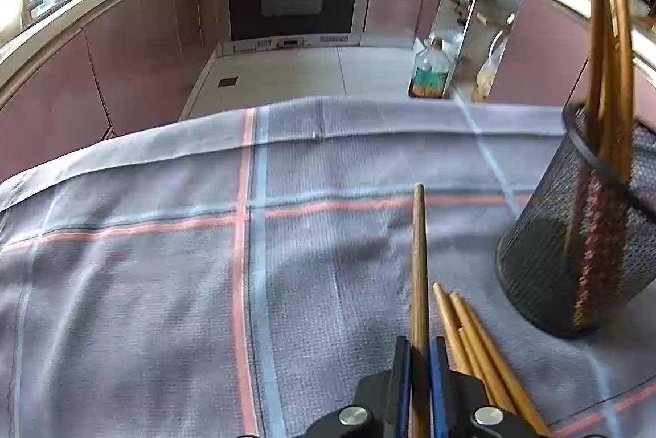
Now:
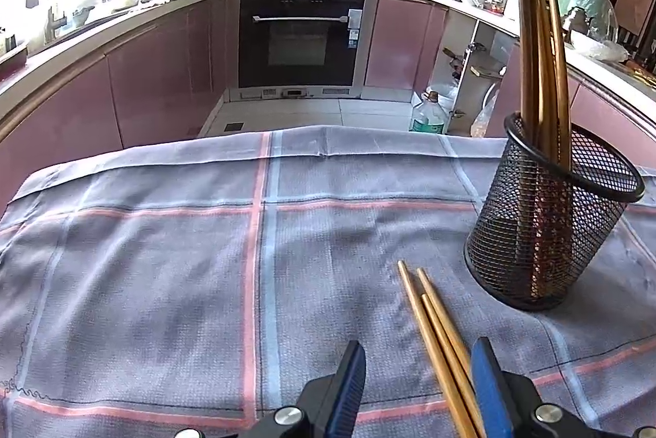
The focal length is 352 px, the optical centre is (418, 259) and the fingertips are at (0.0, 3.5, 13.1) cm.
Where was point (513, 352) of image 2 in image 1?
[551, 394]
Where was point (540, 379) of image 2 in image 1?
[579, 423]
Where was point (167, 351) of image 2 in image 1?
[156, 420]
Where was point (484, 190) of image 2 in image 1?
[514, 179]
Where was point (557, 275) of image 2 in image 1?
[605, 301]
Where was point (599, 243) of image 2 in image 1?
out of view
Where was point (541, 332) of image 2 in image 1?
[582, 366]
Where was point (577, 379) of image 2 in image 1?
[615, 418]
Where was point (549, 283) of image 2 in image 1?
[595, 310]
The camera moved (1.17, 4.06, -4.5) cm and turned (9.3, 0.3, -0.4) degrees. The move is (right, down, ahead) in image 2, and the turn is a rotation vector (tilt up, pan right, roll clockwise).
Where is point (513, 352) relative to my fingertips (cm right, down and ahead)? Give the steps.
In image 1: (551, 394)
Lens distortion: too large to triangulate
Depth by eye ≈ 19.3 cm
Right of the camera ≈ 5.5 cm
Down from the camera ≈ 5.4 cm
From the fingertips = (right, down, depth) - fingertips = (5.5, 5.4, 19.3) - (0.0, 3.5, 13.1) = (5.5, 1.9, 6.2) cm
Would the fingertips close on that exact spot? no
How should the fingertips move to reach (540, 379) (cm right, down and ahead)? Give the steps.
In image 1: (579, 423)
Lens distortion: too large to triangulate
Depth by eye ≈ 18.2 cm
Right of the camera ≈ 6.9 cm
Down from the camera ≈ 6.8 cm
From the fingertips = (right, down, depth) - fingertips = (6.9, 6.8, 18.2) - (0.0, 3.5, 13.1) = (6.9, 3.3, 5.1) cm
Would the fingertips close on that exact spot? no
